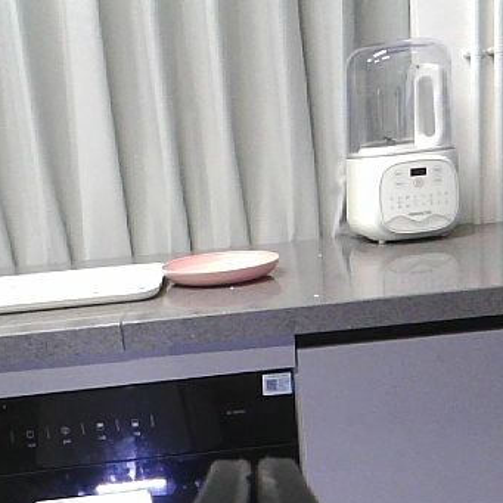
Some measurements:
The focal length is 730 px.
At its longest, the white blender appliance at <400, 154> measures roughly 0.36 meters.
